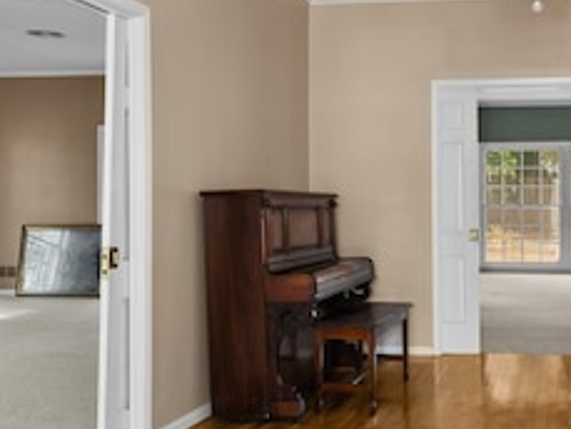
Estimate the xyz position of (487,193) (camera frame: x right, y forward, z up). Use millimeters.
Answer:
(3370, 12047, 356)

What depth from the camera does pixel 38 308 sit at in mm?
9066

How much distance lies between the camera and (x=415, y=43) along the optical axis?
5.88m

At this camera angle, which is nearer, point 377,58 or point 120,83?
point 120,83

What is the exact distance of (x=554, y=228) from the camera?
465 inches

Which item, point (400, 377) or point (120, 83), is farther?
point (400, 377)

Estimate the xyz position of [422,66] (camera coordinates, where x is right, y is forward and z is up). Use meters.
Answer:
(1.10, 5.85, 1.17)

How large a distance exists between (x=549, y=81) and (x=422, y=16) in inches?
44.5

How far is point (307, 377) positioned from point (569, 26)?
10.8ft

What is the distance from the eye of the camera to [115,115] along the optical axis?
12.6 ft

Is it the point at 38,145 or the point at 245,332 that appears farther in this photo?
the point at 38,145

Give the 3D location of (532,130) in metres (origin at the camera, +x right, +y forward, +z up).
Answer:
(4.02, 11.68, 1.37)

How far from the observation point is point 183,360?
4217 millimetres

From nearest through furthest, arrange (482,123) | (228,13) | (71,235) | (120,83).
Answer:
(120,83)
(228,13)
(71,235)
(482,123)

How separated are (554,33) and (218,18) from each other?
2575 millimetres

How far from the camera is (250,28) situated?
509cm

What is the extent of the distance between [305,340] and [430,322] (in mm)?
1649

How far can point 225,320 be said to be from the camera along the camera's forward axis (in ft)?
14.1

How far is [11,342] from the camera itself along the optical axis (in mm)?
6905

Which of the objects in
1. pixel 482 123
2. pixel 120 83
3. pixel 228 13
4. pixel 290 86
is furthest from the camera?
pixel 482 123

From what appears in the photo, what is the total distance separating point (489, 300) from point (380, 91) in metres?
4.01

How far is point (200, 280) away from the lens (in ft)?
14.5

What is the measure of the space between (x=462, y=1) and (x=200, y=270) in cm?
300
